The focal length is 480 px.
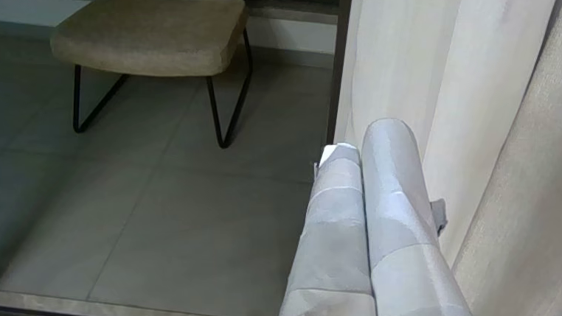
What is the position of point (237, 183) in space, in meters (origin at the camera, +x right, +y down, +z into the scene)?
(-0.155, 0.096, 1.741)

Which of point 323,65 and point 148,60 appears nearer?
point 148,60

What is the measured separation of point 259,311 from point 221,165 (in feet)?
2.079

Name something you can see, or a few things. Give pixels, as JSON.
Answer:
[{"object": "curtains", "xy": [511, 104]}]

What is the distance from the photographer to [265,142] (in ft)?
6.231

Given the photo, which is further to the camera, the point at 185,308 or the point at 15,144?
the point at 15,144

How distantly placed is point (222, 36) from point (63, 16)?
3.743 ft

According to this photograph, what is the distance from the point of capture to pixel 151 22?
1.838 m

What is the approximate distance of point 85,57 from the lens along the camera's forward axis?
1692mm

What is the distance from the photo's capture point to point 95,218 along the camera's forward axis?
1.624 m

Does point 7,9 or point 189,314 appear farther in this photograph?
point 7,9

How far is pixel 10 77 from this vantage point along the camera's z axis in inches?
87.97

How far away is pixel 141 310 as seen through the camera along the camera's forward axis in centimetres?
136.6

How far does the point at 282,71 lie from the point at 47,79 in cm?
105.5

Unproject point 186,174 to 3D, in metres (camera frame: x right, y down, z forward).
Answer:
(-0.343, 0.065, 1.775)

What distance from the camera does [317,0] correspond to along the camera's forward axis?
2239 millimetres

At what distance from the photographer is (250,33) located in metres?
2.311

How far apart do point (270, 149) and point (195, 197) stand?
359mm
